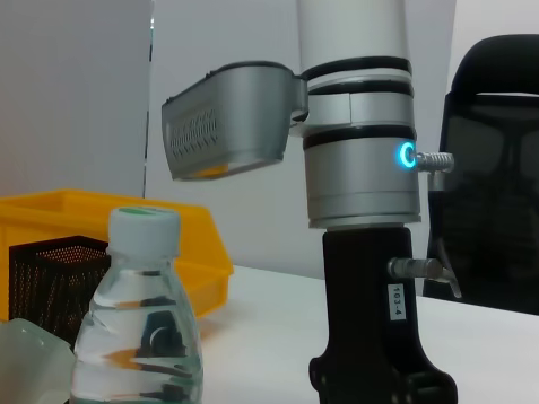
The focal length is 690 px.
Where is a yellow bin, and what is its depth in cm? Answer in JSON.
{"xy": [70, 220], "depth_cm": 60.6}
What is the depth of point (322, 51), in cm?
34.8
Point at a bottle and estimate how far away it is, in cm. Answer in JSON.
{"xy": [136, 401], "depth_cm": 28.4}
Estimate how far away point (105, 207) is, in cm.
74.2
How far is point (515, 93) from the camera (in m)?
2.212
